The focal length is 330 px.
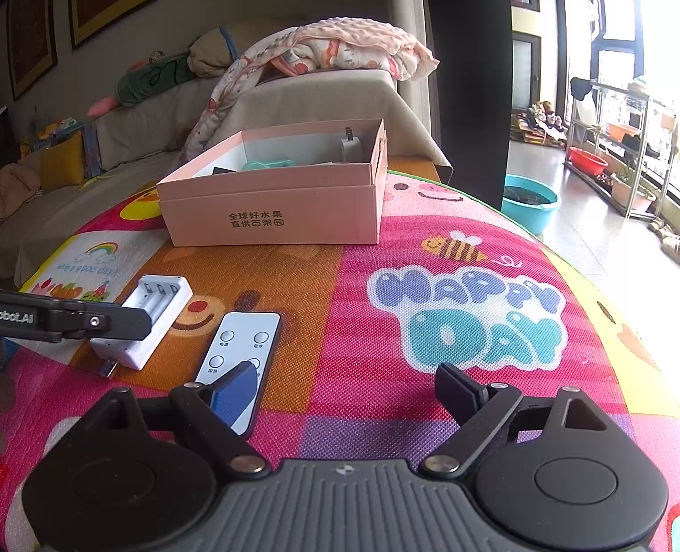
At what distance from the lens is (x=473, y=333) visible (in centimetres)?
17.5

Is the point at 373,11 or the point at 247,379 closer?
the point at 247,379

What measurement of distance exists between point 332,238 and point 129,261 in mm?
213

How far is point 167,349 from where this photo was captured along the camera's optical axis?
0.610 ft

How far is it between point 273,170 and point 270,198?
2.3 cm

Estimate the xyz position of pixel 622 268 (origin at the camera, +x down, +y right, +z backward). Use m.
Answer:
(-0.049, 1.206, -1.023)

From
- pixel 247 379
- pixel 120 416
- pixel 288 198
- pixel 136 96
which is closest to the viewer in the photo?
pixel 120 416

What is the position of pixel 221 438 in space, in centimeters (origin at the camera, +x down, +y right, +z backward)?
(3.5, -2.6, -6.3)

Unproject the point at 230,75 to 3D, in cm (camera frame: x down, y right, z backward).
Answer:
(-39.4, -21.3, -53.1)

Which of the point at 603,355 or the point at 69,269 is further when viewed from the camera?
the point at 69,269

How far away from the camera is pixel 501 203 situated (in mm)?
1040

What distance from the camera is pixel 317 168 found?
0.23 m

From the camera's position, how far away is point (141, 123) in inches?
42.38

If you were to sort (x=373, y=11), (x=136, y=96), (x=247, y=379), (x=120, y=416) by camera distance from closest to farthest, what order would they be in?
(x=120, y=416)
(x=247, y=379)
(x=373, y=11)
(x=136, y=96)

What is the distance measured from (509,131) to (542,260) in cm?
85.7

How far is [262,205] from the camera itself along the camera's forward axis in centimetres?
25.1

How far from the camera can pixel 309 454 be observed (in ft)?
0.42

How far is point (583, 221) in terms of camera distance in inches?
52.21

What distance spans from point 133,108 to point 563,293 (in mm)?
1505

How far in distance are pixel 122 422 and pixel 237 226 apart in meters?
0.21

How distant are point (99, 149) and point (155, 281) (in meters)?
1.48

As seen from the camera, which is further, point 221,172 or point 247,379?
point 221,172

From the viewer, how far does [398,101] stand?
0.42m
